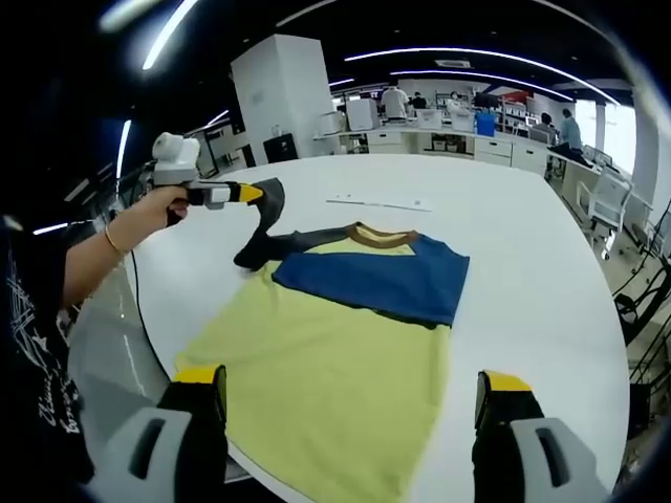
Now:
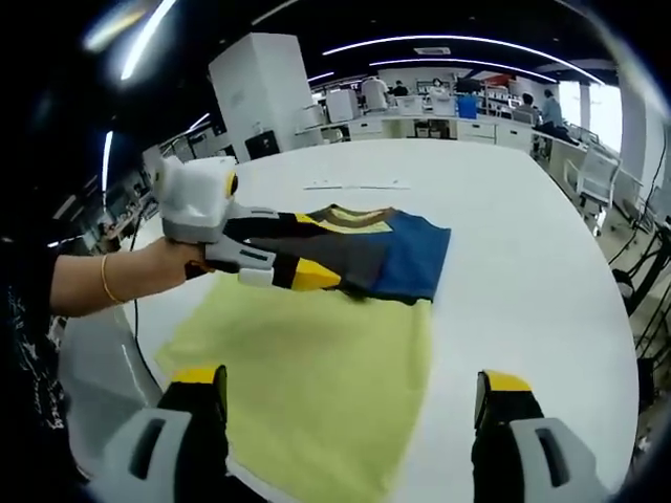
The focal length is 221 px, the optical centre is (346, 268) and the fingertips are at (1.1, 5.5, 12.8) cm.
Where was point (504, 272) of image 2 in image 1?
[516, 301]
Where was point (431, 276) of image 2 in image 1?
[450, 303]
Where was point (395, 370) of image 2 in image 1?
[414, 387]
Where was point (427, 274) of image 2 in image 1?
[446, 300]
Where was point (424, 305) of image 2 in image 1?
[443, 330]
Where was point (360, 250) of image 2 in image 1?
[384, 272]
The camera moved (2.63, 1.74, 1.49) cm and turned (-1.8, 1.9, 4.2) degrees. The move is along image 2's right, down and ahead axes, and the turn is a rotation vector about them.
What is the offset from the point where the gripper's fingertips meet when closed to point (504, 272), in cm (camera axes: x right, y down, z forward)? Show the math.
Same point in image 1: (516, 301)
Lens distortion: too large to triangulate
Depth by eye ≈ 24.0 cm
Right of the camera ≈ 21.1 cm
Down from the camera ≈ 0.6 cm
Offset = (right, down, depth) - fingertips = (21.1, 0.6, 24.0) - (1.1, 5.5, 12.8) = (20.0, -4.9, 11.2) cm
Would the fingertips close on that exact spot? no
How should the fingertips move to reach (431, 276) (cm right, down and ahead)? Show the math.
Same point in image 1: (450, 303)
Lens distortion: too large to triangulate
Depth by eye ≈ 25.7 cm
Right of the camera ≈ 10.4 cm
Down from the camera ≈ 0.9 cm
Offset = (right, down, depth) - fingertips = (10.4, 0.9, 25.7) - (1.1, 5.5, 12.8) = (9.3, -4.6, 12.9) cm
Would the fingertips close on that exact spot? no
